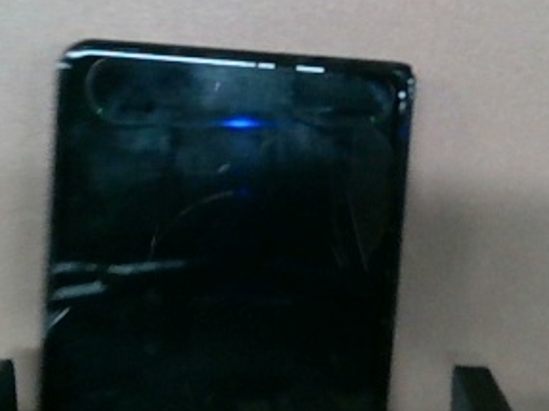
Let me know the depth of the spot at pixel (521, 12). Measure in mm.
~156mm
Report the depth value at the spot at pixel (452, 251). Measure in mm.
~166mm
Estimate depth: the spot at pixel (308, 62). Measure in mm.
~149mm
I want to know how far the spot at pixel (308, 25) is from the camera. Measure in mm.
~156mm
